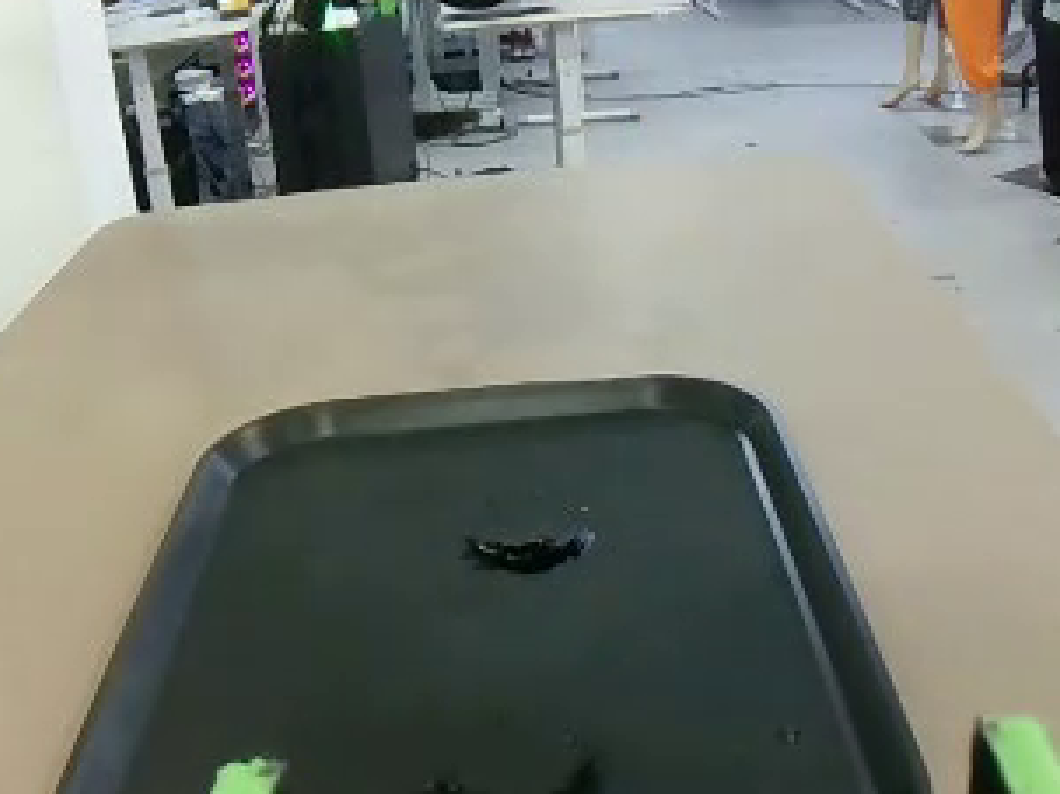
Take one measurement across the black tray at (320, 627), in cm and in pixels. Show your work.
Actual size ≈ 26.7 cm
Edge pixels: (89, 714), (877, 649)
Apparent size = sqrt((877 - 89)^2 + (714 - 649)^2) = 791 px
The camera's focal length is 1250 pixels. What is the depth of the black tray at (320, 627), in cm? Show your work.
Depth = focal length * actual size / apparent size = 1250 * 26.7 / 791 = 42.2 cm
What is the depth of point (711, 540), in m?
0.491
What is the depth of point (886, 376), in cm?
61.7
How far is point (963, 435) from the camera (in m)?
0.553
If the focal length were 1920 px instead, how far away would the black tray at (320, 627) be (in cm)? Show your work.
Depth = focal length * actual size / apparent size = 1920 * 26.7 / 791 = 64.8 cm
